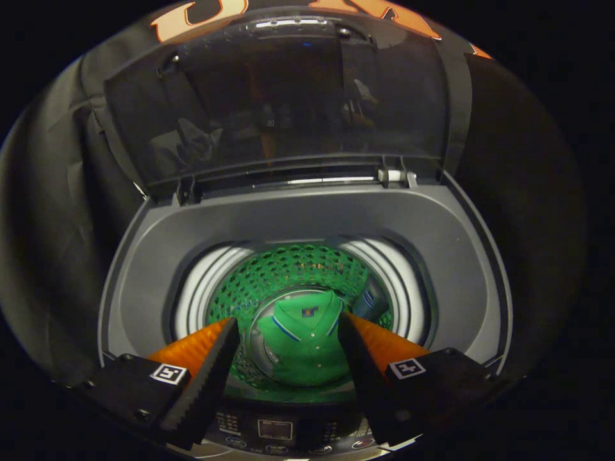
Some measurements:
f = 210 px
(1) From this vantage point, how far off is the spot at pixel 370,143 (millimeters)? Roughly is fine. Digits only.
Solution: 225
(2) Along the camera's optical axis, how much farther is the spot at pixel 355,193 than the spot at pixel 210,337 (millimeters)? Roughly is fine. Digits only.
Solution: 117
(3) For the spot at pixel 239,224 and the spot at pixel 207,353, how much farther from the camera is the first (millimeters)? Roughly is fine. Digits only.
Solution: 158
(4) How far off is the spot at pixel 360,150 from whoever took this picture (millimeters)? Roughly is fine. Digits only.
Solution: 232
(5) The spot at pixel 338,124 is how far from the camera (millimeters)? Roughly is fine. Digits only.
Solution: 206
